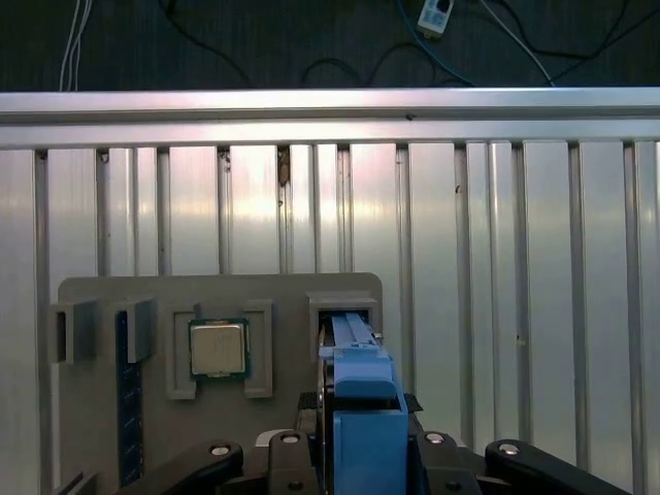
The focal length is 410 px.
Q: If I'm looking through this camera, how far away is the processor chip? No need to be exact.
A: The processor chip has a depth from the camera of 25 cm.
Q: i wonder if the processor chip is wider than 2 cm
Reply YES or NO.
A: YES
